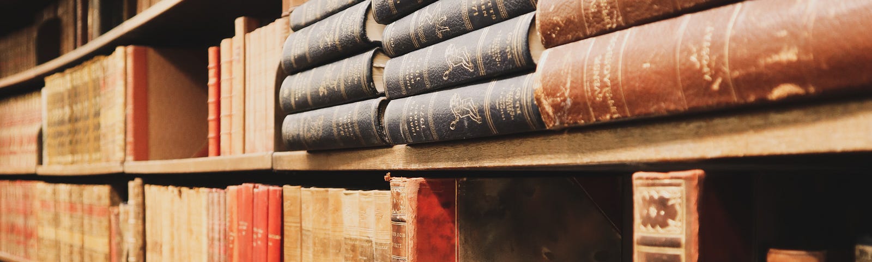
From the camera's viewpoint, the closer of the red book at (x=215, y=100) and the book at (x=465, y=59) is the book.
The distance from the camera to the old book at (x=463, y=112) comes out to 1.32 meters.
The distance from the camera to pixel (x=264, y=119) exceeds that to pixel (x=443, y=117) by 0.51 meters.
